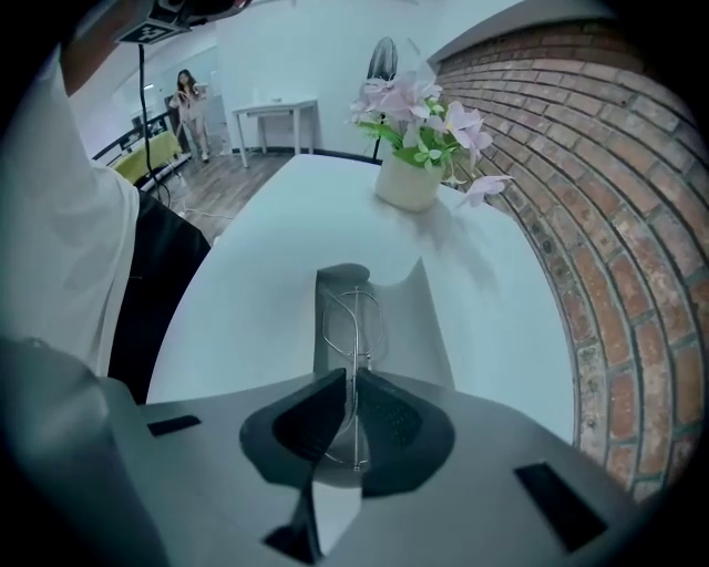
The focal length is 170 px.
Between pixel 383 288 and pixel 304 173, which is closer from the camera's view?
pixel 383 288

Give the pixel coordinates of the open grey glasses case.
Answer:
(411,321)

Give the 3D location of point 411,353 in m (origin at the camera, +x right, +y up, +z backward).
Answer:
(0.053, -0.062, -0.142)

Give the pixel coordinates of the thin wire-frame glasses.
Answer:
(352, 316)

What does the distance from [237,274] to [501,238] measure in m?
0.457

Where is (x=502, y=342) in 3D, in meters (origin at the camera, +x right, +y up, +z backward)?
(0.186, -0.071, -0.162)

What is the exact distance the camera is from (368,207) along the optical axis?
0.773 feet

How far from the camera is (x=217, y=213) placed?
3.739ft

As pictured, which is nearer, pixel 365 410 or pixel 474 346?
pixel 365 410

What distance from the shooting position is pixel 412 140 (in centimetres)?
16.7

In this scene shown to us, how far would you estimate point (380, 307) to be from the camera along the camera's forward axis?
0.160m

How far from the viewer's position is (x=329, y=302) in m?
0.156

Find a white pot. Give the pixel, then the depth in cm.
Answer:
(410,177), 21.5 cm

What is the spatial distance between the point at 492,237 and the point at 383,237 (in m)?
0.249

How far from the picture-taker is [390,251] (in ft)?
0.652

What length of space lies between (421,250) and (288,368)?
20.1 cm

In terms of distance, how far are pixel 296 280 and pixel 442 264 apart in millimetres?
182

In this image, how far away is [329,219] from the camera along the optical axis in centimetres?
20.9

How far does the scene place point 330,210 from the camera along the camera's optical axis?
8.59 inches

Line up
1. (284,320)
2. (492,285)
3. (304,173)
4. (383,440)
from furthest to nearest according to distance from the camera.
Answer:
(304,173) → (492,285) → (284,320) → (383,440)
